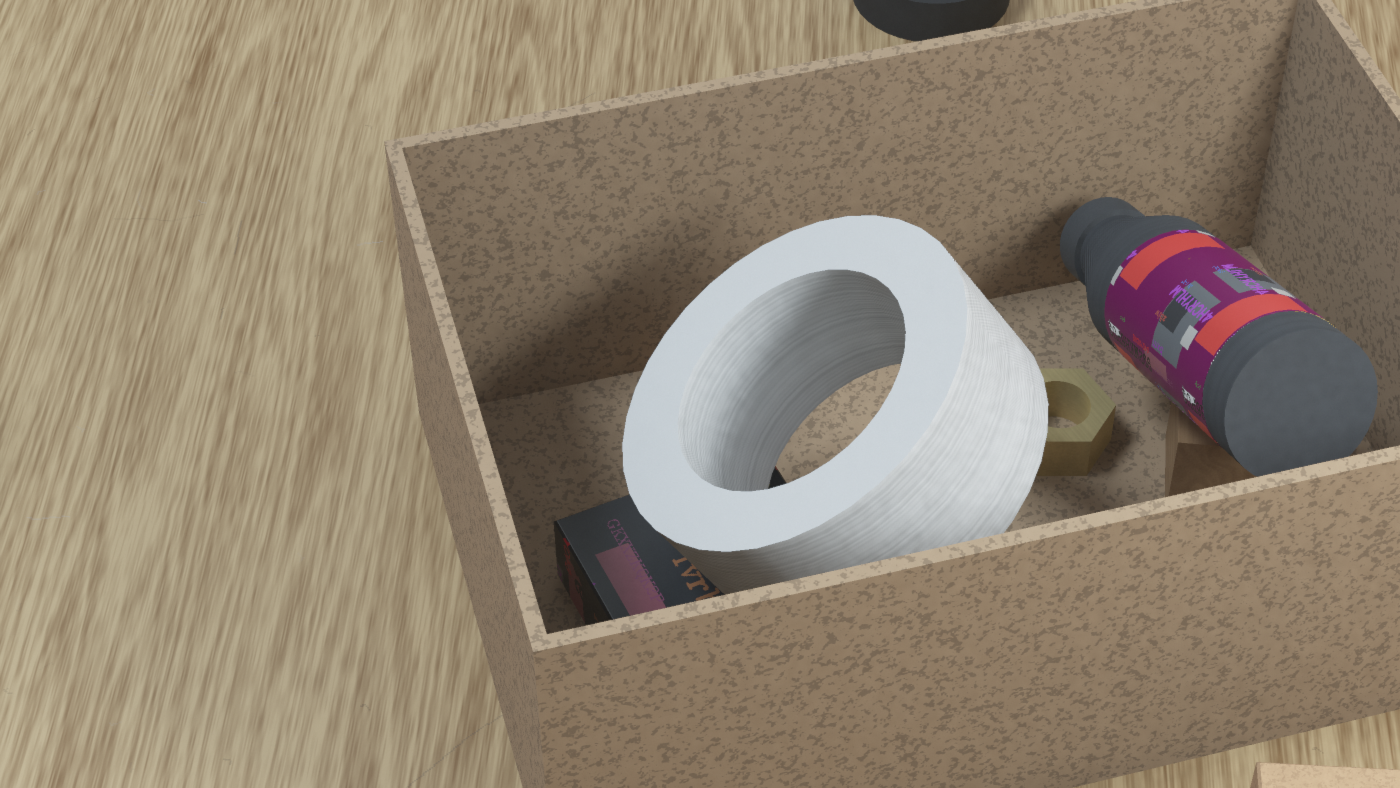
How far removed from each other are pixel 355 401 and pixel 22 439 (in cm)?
11.0

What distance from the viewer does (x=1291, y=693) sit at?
2.568 ft

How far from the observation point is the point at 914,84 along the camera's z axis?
840mm

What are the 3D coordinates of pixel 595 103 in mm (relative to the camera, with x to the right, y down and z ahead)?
(-32, -88, 816)

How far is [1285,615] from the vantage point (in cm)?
75.2

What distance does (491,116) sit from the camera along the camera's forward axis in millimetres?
994

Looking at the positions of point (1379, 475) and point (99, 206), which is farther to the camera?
point (99, 206)

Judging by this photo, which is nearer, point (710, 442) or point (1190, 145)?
point (710, 442)

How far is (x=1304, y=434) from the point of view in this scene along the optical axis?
2.490ft

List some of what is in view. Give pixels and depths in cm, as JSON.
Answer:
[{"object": "bottle", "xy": [1221, 338], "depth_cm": 76.2}]

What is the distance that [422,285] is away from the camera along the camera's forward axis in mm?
775

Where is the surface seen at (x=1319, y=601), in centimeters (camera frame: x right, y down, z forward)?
(17.4, 5.8, 75.2)

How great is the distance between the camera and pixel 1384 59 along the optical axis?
1011 millimetres

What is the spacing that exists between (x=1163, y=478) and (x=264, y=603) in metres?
0.289

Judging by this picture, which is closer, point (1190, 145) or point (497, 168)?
point (497, 168)

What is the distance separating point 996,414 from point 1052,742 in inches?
3.92

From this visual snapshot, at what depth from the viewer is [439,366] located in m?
0.774

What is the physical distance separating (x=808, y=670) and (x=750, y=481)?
4.22 inches
